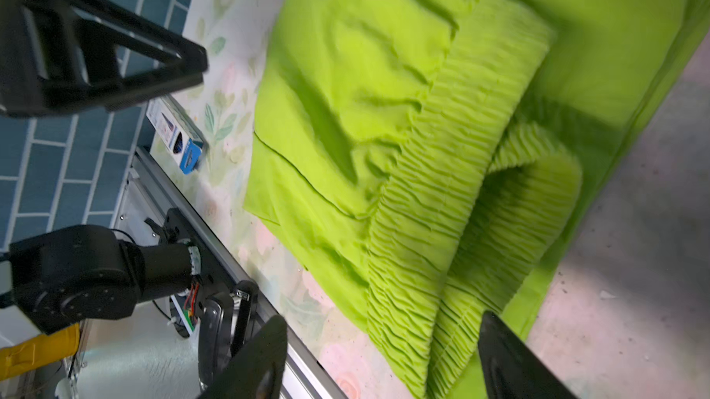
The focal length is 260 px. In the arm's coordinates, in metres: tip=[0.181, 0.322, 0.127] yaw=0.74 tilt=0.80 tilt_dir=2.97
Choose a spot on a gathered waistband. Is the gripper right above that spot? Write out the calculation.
Gathered waistband: at (464, 174)
Where the gripper would land: (418, 295)
Gap right in the picture ≈ 0.022 m
Gap up in the picture ≈ 0.054 m
Picture right, in the arm's axes = (cos(yaw), sin(yaw)) = (cos(0.74), sin(0.74)) = (0.738, 0.674)
Picture up, in the arm's axes = (-sin(yaw), cos(yaw)) = (-0.674, 0.738)
Move = gap right · picture right + gap up · picture up = 0.022 · (0.738, 0.674) + 0.054 · (-0.674, 0.738) = (-0.020, 0.055) m
Target = tip + move = (0.181, 0.322) + (-0.020, 0.055) = (0.161, 0.377) m
Length of the move = √((-0.020)² + 0.055²) = 0.059 m
Lined up (within 0.02 m)? 0.059 ≥ 0.02, so no
